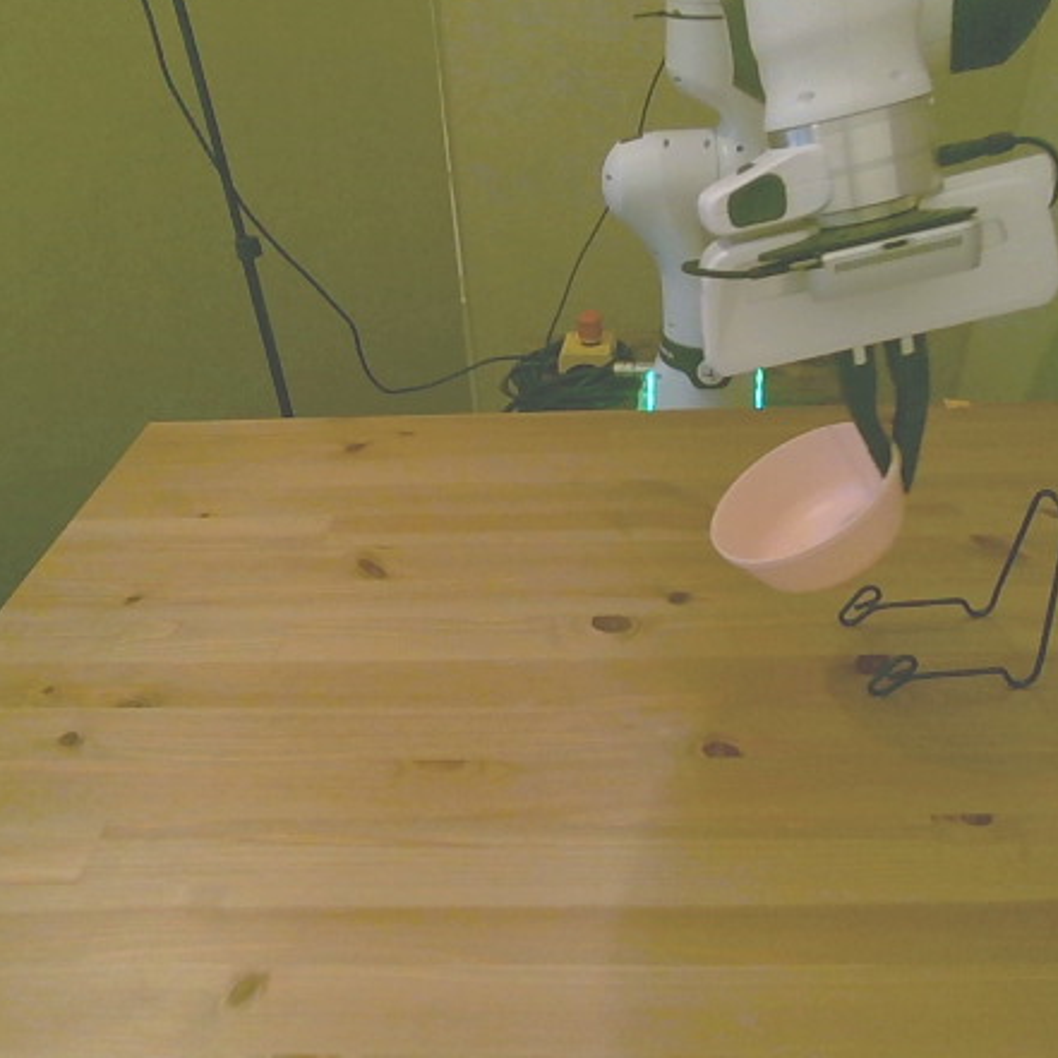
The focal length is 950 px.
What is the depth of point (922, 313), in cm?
52.3
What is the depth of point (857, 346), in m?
0.544
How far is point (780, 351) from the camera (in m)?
0.536
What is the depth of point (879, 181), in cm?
47.6
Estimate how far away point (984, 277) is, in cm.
51.4
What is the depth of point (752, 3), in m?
0.473
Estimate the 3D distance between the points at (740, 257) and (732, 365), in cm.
6.2
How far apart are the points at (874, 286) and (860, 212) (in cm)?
5.1
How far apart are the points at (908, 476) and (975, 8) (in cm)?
25.8
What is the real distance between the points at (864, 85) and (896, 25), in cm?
3.0
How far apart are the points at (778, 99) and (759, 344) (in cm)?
12.8
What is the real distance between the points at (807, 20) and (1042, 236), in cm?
17.2
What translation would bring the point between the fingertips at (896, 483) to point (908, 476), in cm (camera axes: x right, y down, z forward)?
0.2, -0.4, -1.4
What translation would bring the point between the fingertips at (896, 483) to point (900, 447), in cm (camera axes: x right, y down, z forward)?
-0.4, -2.1, -2.0
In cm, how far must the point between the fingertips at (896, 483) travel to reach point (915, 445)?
3.1
